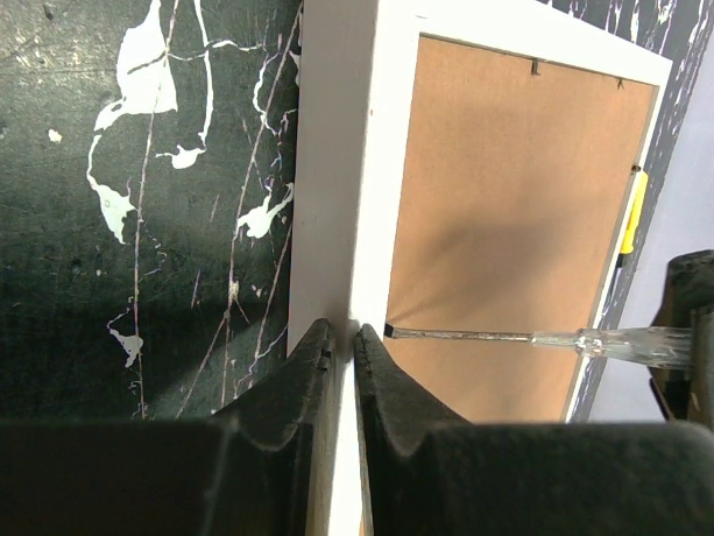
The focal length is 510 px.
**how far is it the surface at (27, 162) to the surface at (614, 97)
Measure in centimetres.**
29.4 centimetres

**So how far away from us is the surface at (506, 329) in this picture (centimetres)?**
27.0 centimetres

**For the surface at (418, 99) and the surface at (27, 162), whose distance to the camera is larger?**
the surface at (418, 99)

